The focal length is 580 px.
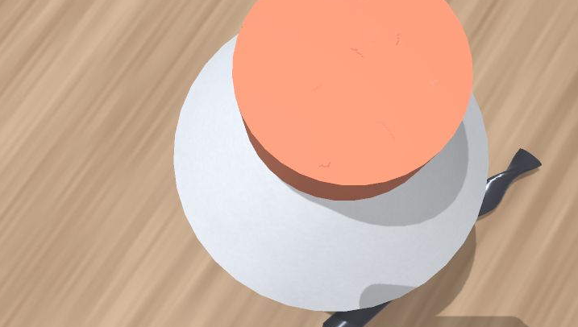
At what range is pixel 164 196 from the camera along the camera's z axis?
0.726 feet

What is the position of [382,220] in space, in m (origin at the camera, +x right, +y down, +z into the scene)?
(0.015, 0.009, 0.093)

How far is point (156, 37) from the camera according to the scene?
0.235m

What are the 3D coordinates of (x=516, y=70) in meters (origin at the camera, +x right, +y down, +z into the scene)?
(0.089, -0.037, 0.230)

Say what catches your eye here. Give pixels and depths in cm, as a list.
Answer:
- bottle (335, 133): 7.1 cm

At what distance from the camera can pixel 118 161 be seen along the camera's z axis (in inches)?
8.83

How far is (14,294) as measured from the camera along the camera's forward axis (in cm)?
21.4

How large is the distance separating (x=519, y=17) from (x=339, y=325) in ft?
0.463

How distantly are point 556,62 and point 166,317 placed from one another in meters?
0.180

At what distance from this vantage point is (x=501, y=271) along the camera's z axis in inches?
8.44

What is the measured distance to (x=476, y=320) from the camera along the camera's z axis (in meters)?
0.211

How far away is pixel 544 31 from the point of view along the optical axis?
0.234 m

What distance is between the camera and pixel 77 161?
0.736 ft

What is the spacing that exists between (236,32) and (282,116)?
6.74 inches

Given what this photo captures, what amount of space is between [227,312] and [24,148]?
4.02 inches
